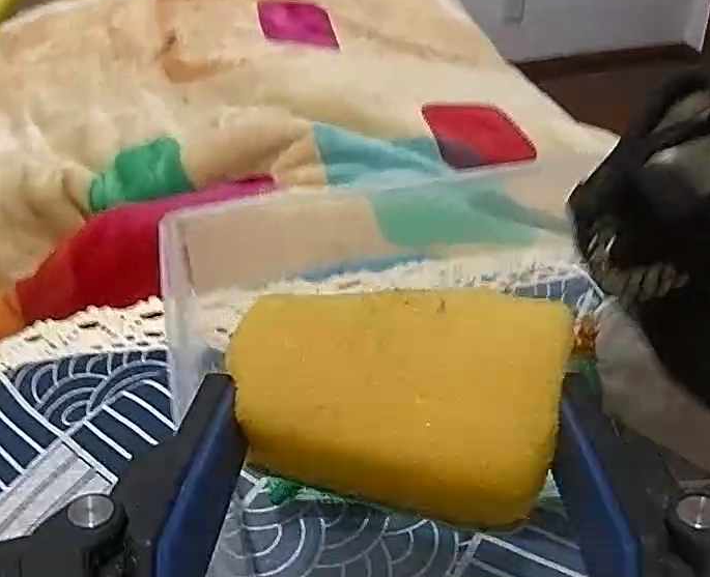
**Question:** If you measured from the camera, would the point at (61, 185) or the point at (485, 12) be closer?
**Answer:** Looks like the point at (61, 185).

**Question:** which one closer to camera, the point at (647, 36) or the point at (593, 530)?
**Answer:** The point at (593, 530), by the look of it.

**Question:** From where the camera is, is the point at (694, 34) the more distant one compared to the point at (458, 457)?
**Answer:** Yes.

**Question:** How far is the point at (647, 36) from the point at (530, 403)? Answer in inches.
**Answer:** That's roughly 91.4 inches.

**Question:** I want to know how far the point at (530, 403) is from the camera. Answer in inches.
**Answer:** 3.9 inches, roughly.

